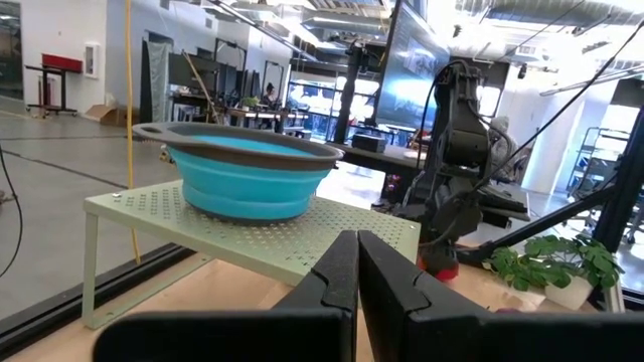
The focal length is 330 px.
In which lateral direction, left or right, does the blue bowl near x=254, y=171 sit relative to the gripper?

From what I can see, left.

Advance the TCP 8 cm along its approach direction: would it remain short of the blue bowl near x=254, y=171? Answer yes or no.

yes

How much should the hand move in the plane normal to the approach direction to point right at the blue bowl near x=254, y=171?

It's 7.3 cm left and 3.2 cm down.

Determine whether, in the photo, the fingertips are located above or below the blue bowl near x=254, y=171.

The fingertips appear below the blue bowl near x=254, y=171 in the photo.

